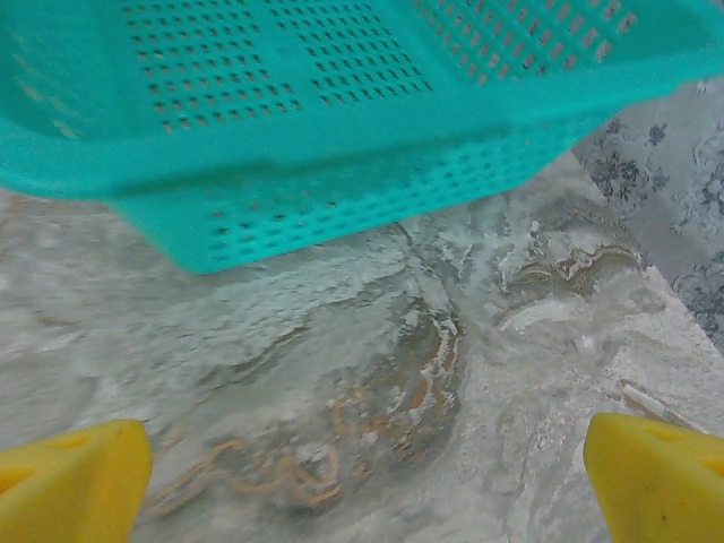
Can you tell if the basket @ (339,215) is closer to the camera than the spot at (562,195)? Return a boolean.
true
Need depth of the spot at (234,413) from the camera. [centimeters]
around 16.6cm
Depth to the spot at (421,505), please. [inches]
around 6.3in
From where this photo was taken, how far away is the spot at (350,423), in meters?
around 0.172m
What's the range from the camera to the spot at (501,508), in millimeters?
around 165mm
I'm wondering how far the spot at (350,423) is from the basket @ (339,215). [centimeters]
around 8.3cm
